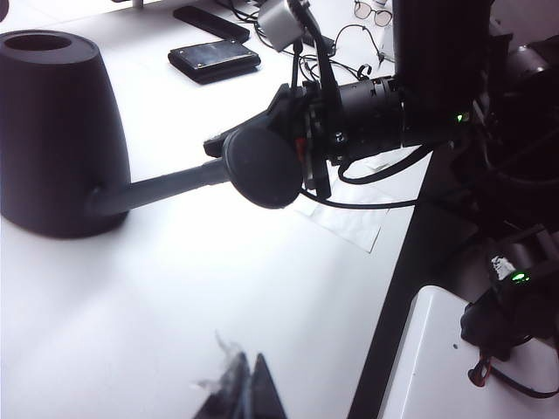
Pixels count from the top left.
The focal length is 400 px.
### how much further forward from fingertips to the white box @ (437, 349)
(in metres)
0.246 m.

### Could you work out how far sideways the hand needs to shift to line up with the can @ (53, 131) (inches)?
Left 7.5 in.

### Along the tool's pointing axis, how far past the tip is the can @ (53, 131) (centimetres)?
26.2 cm.

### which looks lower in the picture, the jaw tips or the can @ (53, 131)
The jaw tips.

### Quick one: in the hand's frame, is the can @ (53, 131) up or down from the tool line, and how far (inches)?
Down 1.0 in.

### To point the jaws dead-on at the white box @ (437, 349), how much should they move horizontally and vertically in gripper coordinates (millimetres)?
Right 172 mm / down 266 mm.

